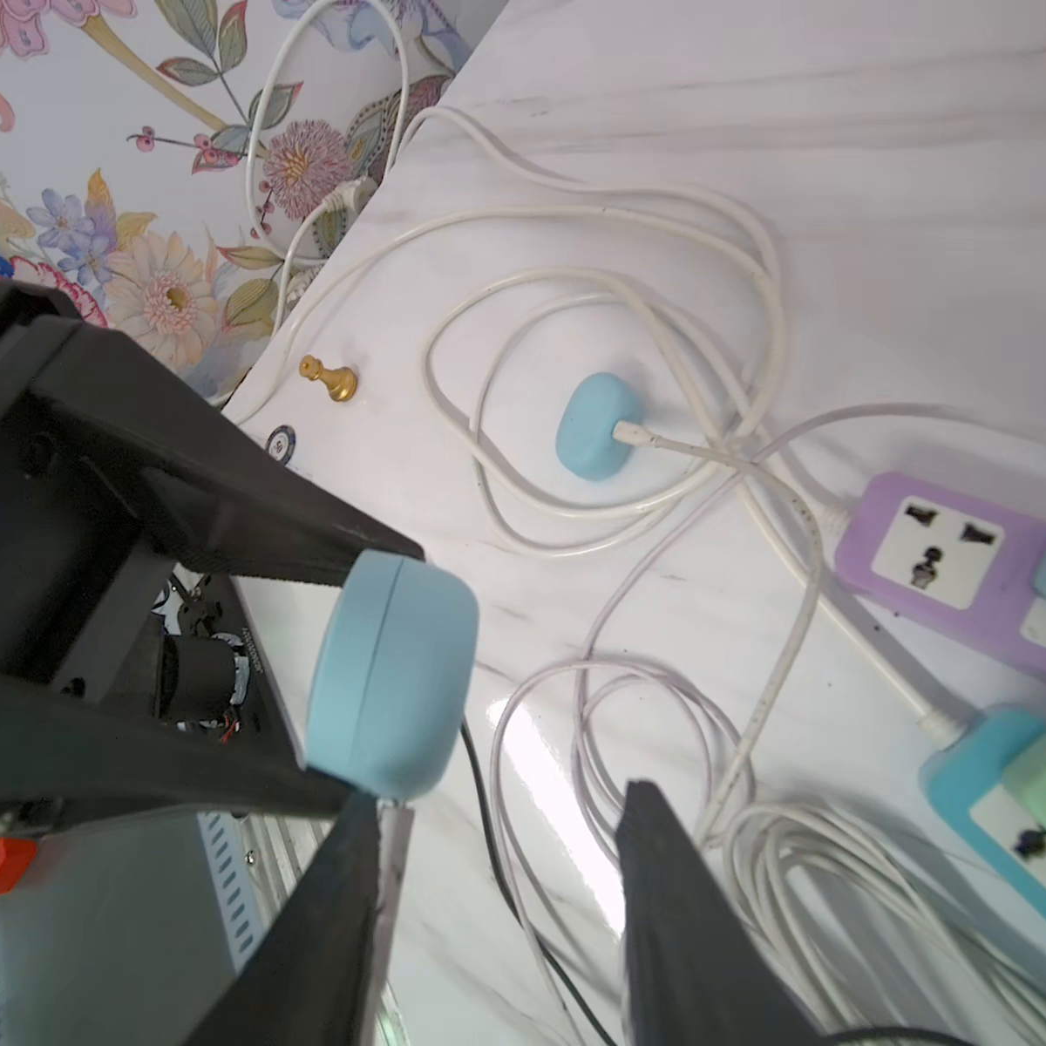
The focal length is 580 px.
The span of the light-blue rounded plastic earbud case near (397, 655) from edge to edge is 24 millimeters.
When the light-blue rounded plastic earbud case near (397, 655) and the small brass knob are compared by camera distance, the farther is the small brass knob.
